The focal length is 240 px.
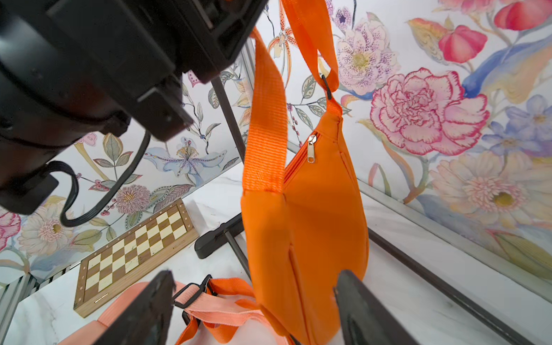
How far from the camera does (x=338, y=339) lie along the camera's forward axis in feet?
1.048

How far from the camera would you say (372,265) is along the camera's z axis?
376mm

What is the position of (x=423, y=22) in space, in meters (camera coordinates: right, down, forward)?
(0.179, -0.173, 0.295)

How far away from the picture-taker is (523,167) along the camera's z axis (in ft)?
0.983

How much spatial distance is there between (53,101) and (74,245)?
71.9cm

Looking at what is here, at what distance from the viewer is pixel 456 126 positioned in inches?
13.03

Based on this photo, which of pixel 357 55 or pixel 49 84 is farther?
pixel 357 55

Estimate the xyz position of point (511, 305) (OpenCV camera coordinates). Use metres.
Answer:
(0.262, 0.137, 0.309)

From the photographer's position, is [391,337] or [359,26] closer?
[391,337]

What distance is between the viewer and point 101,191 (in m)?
0.580

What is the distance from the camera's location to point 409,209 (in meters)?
0.450

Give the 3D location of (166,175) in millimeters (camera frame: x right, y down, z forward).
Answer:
(-317, 5, 655)

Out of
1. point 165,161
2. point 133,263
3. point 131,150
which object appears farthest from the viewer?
point 165,161

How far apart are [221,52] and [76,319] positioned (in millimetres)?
572

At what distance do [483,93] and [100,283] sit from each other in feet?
2.138

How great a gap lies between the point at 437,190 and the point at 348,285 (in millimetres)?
377

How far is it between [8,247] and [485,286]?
906mm

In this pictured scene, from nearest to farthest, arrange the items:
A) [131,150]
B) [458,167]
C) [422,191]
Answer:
1. [458,167]
2. [422,191]
3. [131,150]

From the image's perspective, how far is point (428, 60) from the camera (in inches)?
12.34

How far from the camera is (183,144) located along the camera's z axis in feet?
2.121

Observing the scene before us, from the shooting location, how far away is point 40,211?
52.5cm

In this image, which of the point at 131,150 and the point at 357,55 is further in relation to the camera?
the point at 131,150

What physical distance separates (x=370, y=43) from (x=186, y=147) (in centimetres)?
51.1
